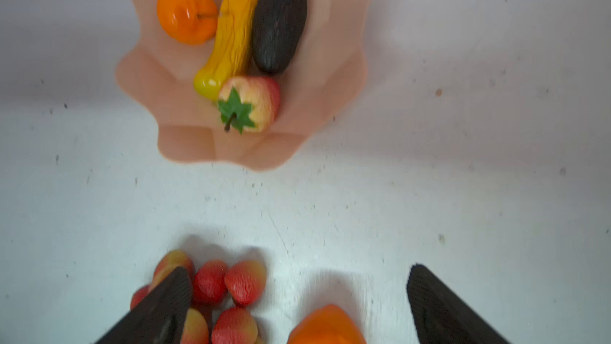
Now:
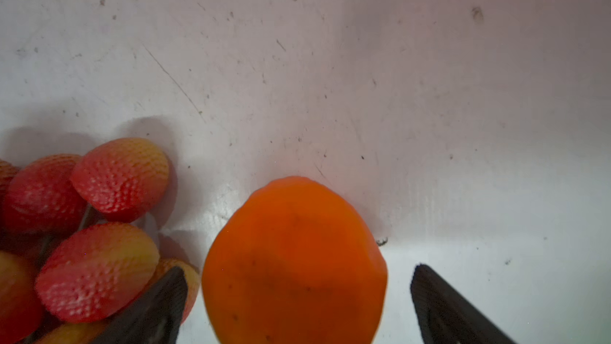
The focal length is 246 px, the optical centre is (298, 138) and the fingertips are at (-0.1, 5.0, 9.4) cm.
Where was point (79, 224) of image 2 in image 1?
[220, 302]
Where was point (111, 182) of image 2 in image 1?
[244, 285]
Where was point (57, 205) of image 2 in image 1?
[216, 291]
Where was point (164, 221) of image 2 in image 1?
[255, 308]
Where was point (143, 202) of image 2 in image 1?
[254, 298]
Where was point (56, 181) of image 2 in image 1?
[218, 277]
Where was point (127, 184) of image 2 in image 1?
[252, 290]
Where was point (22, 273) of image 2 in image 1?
[207, 327]
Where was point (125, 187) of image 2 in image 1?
[251, 291]
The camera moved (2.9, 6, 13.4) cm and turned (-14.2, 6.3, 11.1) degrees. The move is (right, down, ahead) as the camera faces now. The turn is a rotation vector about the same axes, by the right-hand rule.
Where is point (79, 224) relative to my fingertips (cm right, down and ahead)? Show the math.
Match in image 1: (220, 302)
Lens distortion: small
With the camera's turn undone = (220, 302) rotated by (14.2, -6.3, -11.1) degrees = (226, 242)
Disparity in x = 226 - 79 = 147 px
Pixels from centre = 226 - 298 = -72 px
Depth = (focal length * move right - pixels from centre * move ahead) / disparity = (246 * 2.9 - (-72) * 13.4) / 147 = (713.4 - (-964.8)) / 147 = 1678.2 / 147 = 11.4 cm
Right of the camera ~ -10.1 cm
Down from the camera ~ 3.7 cm
Offset = (right, down, depth) - fingertips = (-10.1, 3.7, 11.4) - (-0.1, 5.0, 9.4) = (-10.0, -1.3, 2.0) cm
Would closing now pinch that exact spot? no
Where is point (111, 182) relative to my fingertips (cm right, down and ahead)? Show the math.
Match in image 1: (244, 285)
Lens distortion: small
With the camera's turn undone = (244, 285) rotated by (14.2, -6.3, -11.1) degrees = (244, 223)
Disparity in x = 244 - 111 = 133 px
Pixels from centre = 244 - 298 = -54 px
Depth = (focal length * move right - pixels from centre * move ahead) / disparity = (246 * 2.9 - (-54) * 13.4) / 133 = (713.4 - (-723.6)) / 133 = 1437 / 133 = 10.8 cm
Right of the camera = (x - centre x) * depth / focal length = (111 - 298) * 10.8 / 246 = -8.2 cm
Down from the camera = (y - centre y) * depth / focal length = (182 - 138) * 10.8 / 246 = 1.9 cm
Offset = (right, down, depth) - fingertips = (-8.2, 1.9, 10.8) - (-0.1, 5.0, 9.4) = (-8.1, -3.1, 1.4) cm
Would closing now pinch that exact spot? no
